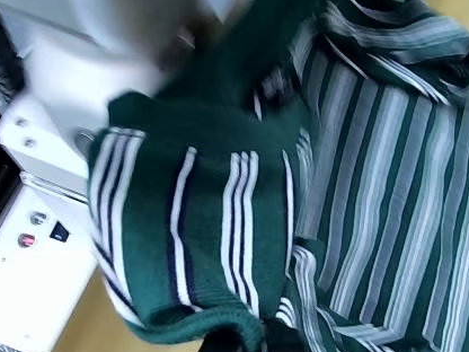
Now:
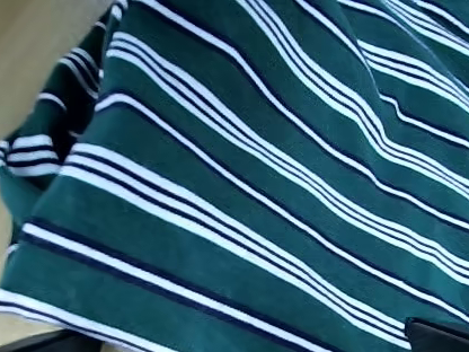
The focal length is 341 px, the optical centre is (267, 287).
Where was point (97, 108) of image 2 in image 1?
moved
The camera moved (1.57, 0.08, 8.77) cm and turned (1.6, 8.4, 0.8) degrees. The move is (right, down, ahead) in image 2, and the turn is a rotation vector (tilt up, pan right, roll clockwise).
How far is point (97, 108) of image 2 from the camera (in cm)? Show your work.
Match in image 1: it moved, so can't triangulate
Depth by eye ~ 9.2 cm
